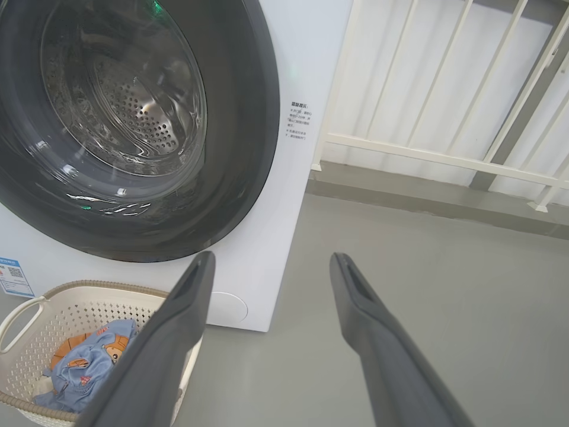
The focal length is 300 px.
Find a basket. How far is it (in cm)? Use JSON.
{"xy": [86, 303], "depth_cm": 54.4}
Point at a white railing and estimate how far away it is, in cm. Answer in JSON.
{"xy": [555, 181], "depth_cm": 118.6}
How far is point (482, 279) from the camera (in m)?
0.901
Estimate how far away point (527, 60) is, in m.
1.034
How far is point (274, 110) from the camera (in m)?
0.333
